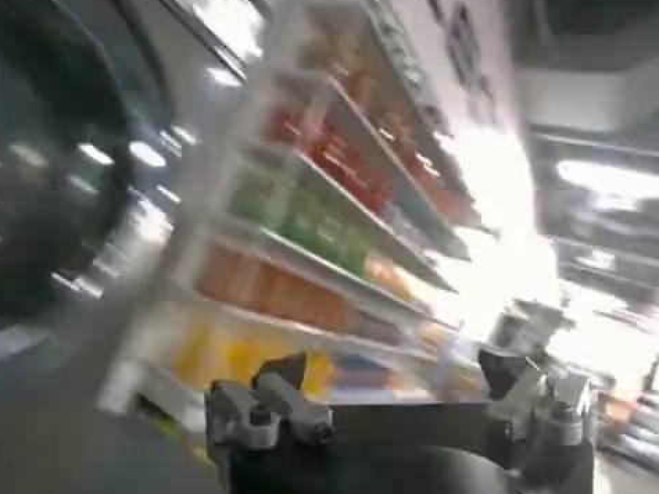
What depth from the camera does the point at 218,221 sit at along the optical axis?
1823mm

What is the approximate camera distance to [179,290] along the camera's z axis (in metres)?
1.80

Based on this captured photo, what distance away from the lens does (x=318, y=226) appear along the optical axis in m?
2.08

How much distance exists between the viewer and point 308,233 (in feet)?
6.65

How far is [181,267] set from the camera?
181.8 cm

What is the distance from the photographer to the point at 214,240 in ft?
5.99

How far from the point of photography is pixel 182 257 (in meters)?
1.82
